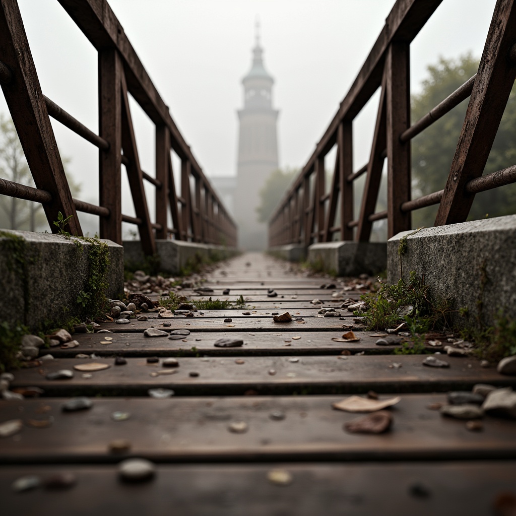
The z-distance from the camera to the gray gravel stone at pixel (462,411) is 1.2 metres.
Between the rusty brown wood at pixel (393,137) and the scattered pebble at pixel (370,423), the one more in the foreground is the scattered pebble.
Of the surface at (34,127) and the weathered wooden plank at pixel (261,378), the more distant from the viewpoint is the surface at (34,127).
